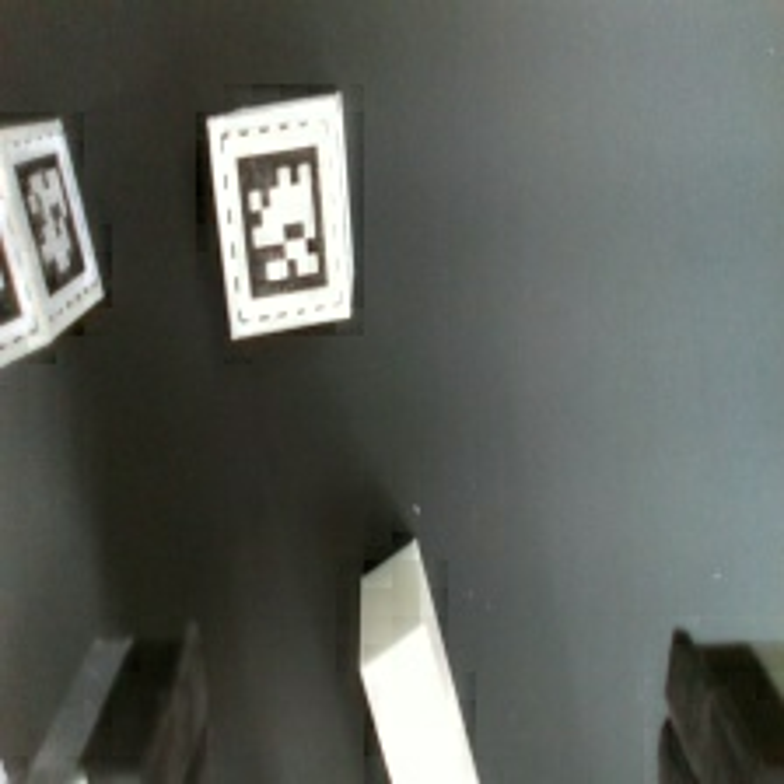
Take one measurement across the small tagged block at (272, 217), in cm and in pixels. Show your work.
Physical size ≈ 3.2 cm
Edge pixels: (217, 223), (346, 210)
Size in pixels = √((346 - 217)² + (223 - 210)²) = 130 px
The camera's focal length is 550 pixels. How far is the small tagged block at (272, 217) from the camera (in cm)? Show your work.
Depth = focal length × physical size / size in pixels = 550 × 3.2 / 130 = 13.5 cm
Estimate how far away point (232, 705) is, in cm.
19.4
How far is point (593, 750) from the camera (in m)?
0.203
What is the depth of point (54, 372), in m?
0.172
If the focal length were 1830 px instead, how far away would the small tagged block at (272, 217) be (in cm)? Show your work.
Depth = focal length × physical size / size in pixels = 1830 × 3.2 / 130 = 45.0 cm
